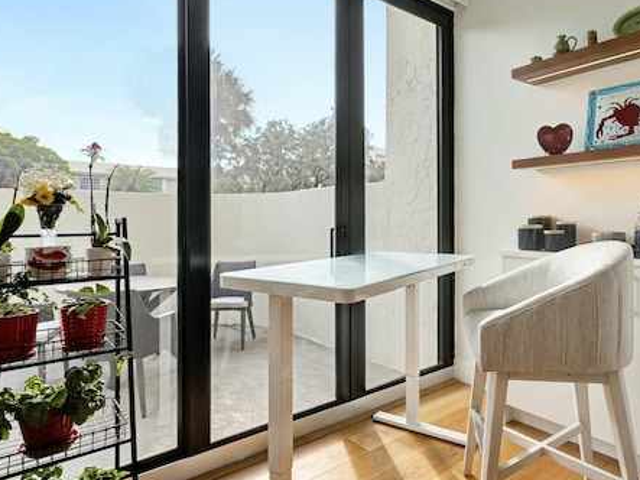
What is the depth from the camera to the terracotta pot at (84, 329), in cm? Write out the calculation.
Edges: (83, 306), (83, 350)
True size across the view: about 13.4 cm
Size in pixels = 350 - 306 = 44 px
Focal length: about 440 px
Distance = focal length * true size / size in pixels = 440 * 13.4 / 44 = 134.0 cm
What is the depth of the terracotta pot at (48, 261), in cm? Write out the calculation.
Edges: (26, 263), (70, 263)
True size across the view: about 13.1 cm
Size in pixels = 70 - 26 = 44 px
Distance = focal length * true size / size in pixels = 440 * 13.1 / 44 = 131.0 cm
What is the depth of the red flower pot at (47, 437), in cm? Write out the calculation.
Edges: (20, 446), (77, 432)
True size across the view: about 16.6 cm
Size in pixels = sqrt((77 - 20)^2 + (446 - 432)^2) = 59 px
Distance = focal length * true size / size in pixels = 440 * 16.6 / 59 = 123.8 cm
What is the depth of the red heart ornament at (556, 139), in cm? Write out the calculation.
Edges: (536, 137), (573, 137)
True size across the view: about 18.8 cm
Size in pixels = 573 - 536 = 37 px
Distance = focal length * true size / size in pixels = 440 * 18.8 / 37 = 223.6 cm
